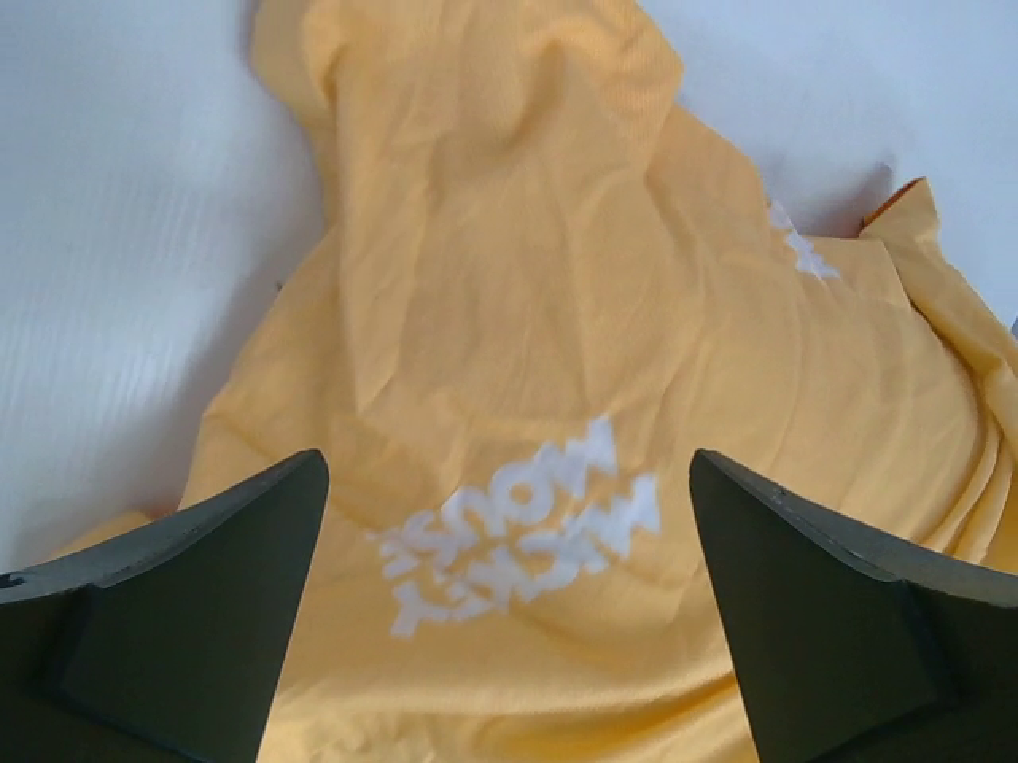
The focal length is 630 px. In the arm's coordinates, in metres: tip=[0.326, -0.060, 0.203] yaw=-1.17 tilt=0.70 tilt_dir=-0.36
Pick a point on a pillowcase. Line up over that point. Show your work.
Pillowcase: at (525, 398)
Going straight down, the gripper lands at: (367, 344)
Error right in the picture ≈ 0.049 m
Error up in the picture ≈ -0.021 m
Picture right, in the arm's axes = (cos(yaw), sin(yaw)) = (cos(-1.17), sin(-1.17)) = (0.390, -0.921)
Picture up, in the arm's axes = (-sin(yaw), cos(yaw)) = (0.921, 0.390)
Move = error right × picture right + error up × picture up = 0.049 × (0.390, -0.921) + (-0.021) × (0.921, 0.390) = (0.000, -0.053) m
Goal = tip + move = (0.326, -0.060) + (0.000, -0.053) = (0.326, -0.113) m
Distance to move = √(0.000² + (-0.053)²) = 0.053 m
Already lined up (within 0.02 m)? 0.053 ≥ 0.02, so no
